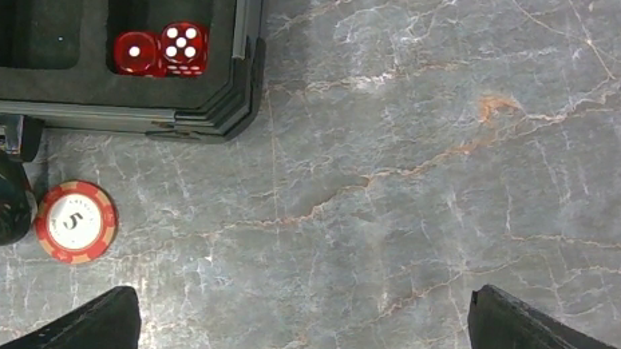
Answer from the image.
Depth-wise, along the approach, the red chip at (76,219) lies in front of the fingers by 9.8cm.
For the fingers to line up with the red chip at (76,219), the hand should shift 11.0cm to the left.
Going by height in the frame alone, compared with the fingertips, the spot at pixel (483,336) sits lower.
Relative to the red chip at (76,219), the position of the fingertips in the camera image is lower.
